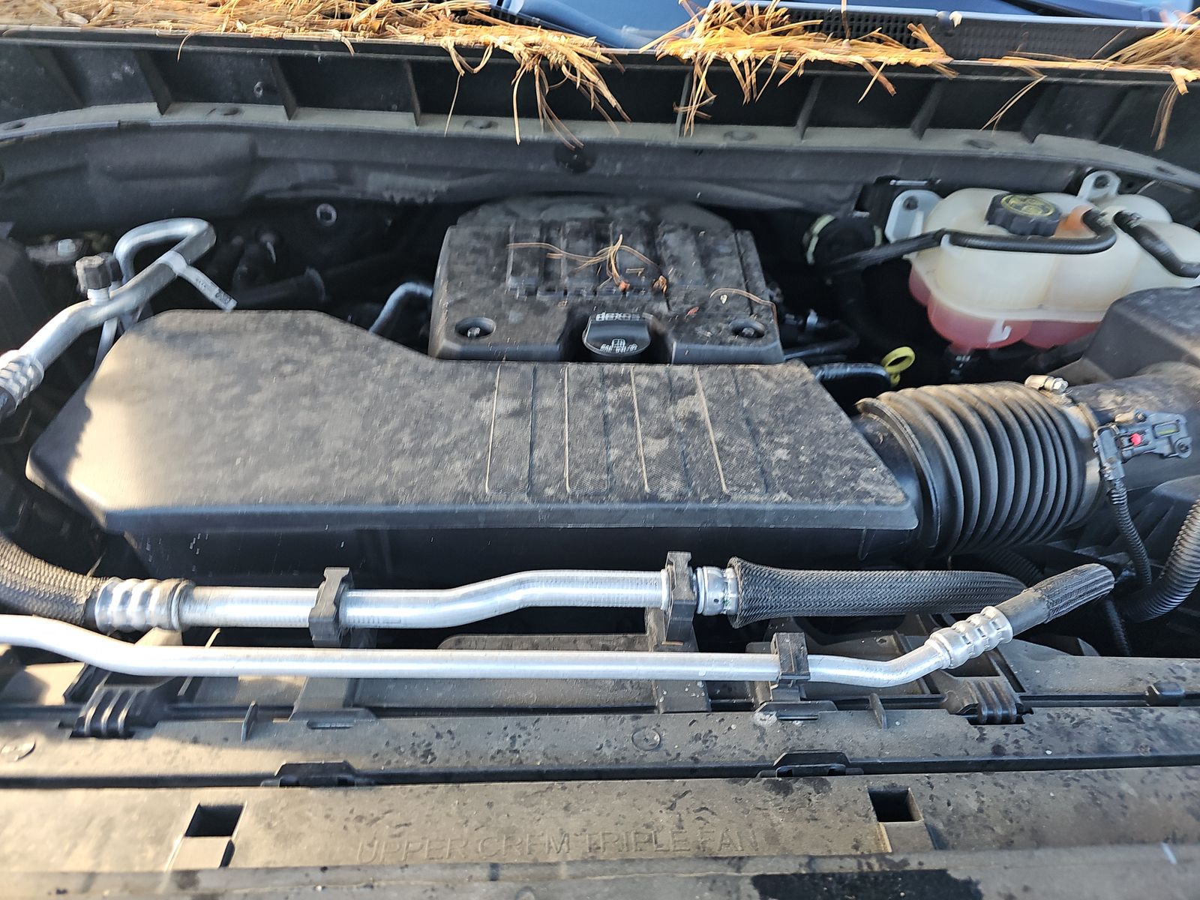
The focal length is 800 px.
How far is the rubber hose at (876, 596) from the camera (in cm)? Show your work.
Endpoints: (737, 592), (1021, 592)
True span ~ 16.3 cm
Apparent span = 1021 - 737 = 284 px
Distance = focal length * true span / apparent span = 800 * 16.3 / 284 = 45.9 cm
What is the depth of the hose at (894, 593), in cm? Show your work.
Endpoints: (738, 591), (1020, 591)
True span ~ 16.2 cm
Apparent span = 1020 - 738 = 282 px
Distance = focal length * true span / apparent span = 800 * 16.2 / 282 = 46.0 cm
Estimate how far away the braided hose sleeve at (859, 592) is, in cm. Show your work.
Endpoints: (738, 592), (1021, 583)
True span ~ 16.2 cm
Apparent span = sqrt((1021 - 738)**2 + (592 - 583)**2) = 283 px
Distance = focal length * true span / apparent span = 800 * 16.2 / 283 = 45.8 cm
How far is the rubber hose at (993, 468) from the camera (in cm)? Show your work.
Endpoints: (866, 436), (1092, 436)
True span ~ 17.6 cm
Apparent span = 1092 - 866 = 226 px
Distance = focal length * true span / apparent span = 800 * 17.6 / 226 = 62.3 cm
